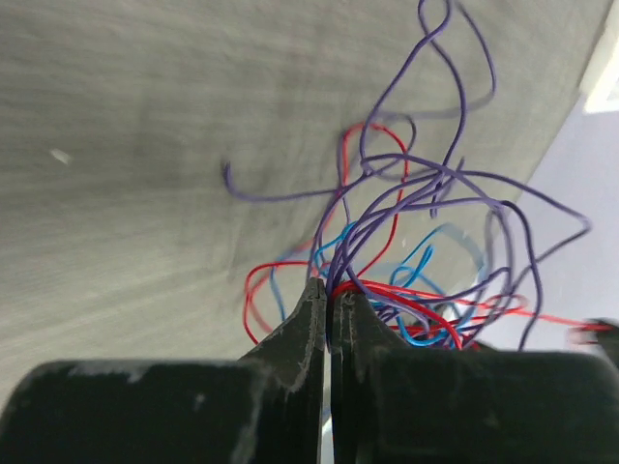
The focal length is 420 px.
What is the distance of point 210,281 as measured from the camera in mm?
194

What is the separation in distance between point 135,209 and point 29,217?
0.100 ft

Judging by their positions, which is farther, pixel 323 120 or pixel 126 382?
pixel 323 120

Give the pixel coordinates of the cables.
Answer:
(417, 243)

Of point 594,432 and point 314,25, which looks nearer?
point 594,432

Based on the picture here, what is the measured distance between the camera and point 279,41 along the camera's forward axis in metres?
0.147

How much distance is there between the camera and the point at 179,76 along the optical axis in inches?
5.02

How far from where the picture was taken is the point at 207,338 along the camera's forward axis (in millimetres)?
218

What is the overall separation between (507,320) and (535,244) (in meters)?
0.184

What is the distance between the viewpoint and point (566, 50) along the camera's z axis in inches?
17.66

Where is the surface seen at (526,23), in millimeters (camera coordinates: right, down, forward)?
(171, -164, 314)

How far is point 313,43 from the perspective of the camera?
0.523 feet

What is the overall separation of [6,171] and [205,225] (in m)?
0.072

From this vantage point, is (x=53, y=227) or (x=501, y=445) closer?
(x=501, y=445)

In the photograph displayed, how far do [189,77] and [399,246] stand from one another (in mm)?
281

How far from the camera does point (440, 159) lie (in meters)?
0.334

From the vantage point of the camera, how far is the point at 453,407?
30 mm

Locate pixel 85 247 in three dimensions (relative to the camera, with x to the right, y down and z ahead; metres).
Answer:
(-0.070, 0.005, 0.137)
